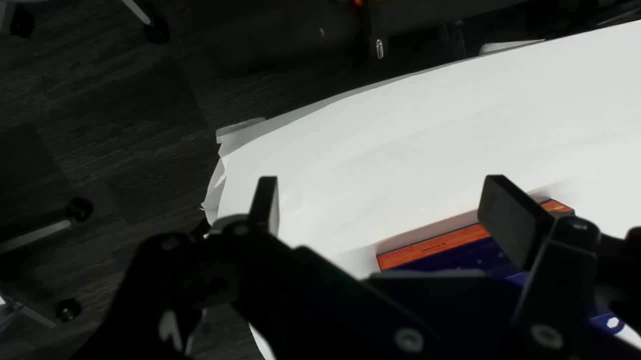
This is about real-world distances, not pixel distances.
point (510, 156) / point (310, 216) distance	0.213m
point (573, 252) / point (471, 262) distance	0.290m
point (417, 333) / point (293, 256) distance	0.036m
